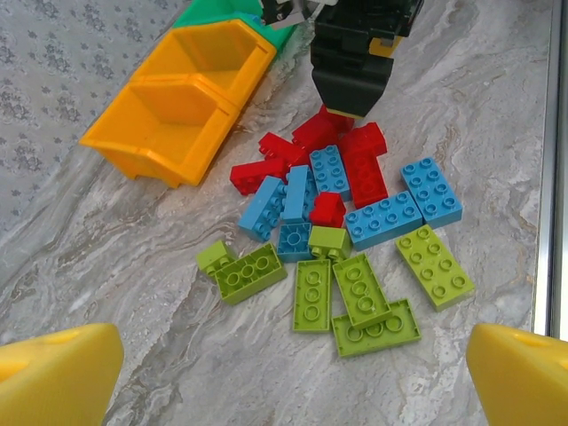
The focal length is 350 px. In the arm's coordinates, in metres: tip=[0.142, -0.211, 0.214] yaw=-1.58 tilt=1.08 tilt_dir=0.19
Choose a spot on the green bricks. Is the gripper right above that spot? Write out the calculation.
Green bricks: pixel (355, 302)
Where the gripper would land: (393, 409)
Gap right in the image ~ -0.017 m
Gap up in the image ~ 0.077 m
Image right, in the arm's axes = (cos(yaw), sin(yaw)) = (cos(-1.58), sin(-1.58)) = (-0.009, -1.000)
Image up, in the arm's axes = (-sin(yaw), cos(yaw)) = (1.000, -0.009)
Move = gap right * image right + gap up * image up = -0.017 * (-0.009, -1.000) + 0.077 * (1.000, -0.009) = (0.077, 0.016) m
New position = tip + move = (0.142, -0.211) + (0.077, 0.016) = (0.219, -0.195) m
Distance to move = sqrt(0.077**2 + 0.016**2) = 0.079 m
Lined up (within 0.02 m)? 0.079 >= 0.02, so no
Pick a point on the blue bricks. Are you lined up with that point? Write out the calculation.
Blue bricks: pixel (390, 217)
Where the gripper would land: (393, 409)
Gap right in the image ~ 0.024 m
Gap up in the image ~ 0.147 m
Image right, in the arm's axes = (cos(yaw), sin(yaw)) = (cos(-1.58), sin(-1.58)) = (-0.009, -1.000)
Image up, in the arm's axes = (-sin(yaw), cos(yaw)) = (1.000, -0.009)
Move = gap right * image right + gap up * image up = 0.024 * (-0.009, -1.000) + 0.147 * (1.000, -0.009) = (0.147, -0.025) m
New position = tip + move = (0.142, -0.211) + (0.147, -0.025) = (0.289, -0.236) m
Distance to move = sqrt(0.147**2 + (-0.025)**2) = 0.149 m
Lined up (within 0.02 m)? 0.149 >= 0.02, so no
